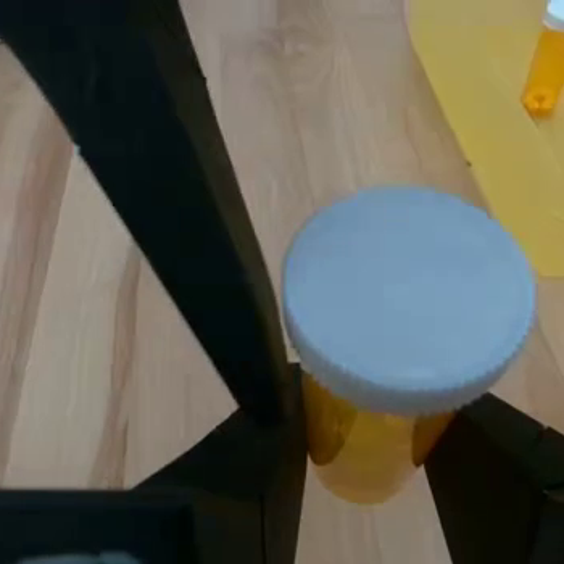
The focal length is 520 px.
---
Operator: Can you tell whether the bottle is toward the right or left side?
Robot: right
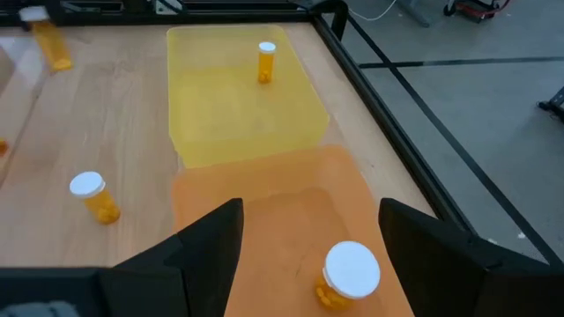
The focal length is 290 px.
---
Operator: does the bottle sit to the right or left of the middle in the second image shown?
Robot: left
